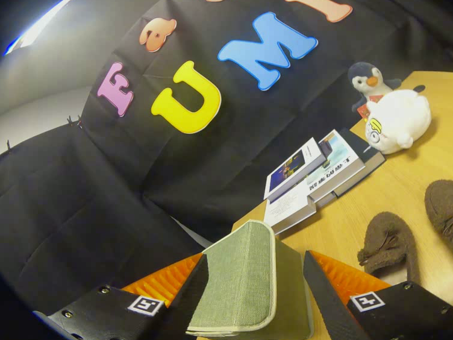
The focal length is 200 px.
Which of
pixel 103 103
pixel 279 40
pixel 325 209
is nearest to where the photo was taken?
pixel 325 209

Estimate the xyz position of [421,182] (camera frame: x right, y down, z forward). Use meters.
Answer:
(0.366, 0.022, 0.236)

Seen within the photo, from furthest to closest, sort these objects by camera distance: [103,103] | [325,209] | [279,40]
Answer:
[103,103], [279,40], [325,209]

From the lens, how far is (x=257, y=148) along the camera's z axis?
2.864ft

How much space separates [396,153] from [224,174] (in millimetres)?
750

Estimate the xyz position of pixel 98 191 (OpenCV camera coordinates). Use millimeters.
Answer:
(-705, 124, 909)

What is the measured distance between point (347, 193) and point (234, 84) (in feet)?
2.165

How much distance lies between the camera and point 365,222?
0.311 meters

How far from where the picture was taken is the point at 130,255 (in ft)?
2.622

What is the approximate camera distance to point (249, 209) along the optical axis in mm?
1009

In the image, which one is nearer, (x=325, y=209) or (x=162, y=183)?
(x=325, y=209)

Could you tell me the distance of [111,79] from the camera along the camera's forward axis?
893 millimetres

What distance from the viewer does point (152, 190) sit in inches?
43.92

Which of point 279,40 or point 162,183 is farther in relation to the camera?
point 162,183

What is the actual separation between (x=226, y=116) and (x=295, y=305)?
0.812 m

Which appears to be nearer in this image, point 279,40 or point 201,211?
point 279,40

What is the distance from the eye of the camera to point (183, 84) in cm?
82.4

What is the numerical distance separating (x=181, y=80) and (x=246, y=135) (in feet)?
1.421

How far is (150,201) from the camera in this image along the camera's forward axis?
1.097 meters

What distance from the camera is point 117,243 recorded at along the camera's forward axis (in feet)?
2.619

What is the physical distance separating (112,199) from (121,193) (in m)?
0.079

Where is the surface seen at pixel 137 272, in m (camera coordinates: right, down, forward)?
(-0.442, 0.539, 0.753)

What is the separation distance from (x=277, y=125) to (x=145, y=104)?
0.671m
